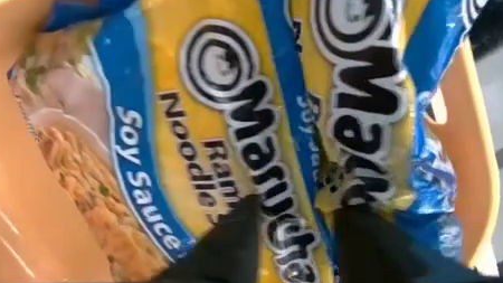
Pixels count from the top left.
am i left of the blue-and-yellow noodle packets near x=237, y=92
No.
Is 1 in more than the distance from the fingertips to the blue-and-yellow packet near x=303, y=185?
Yes.
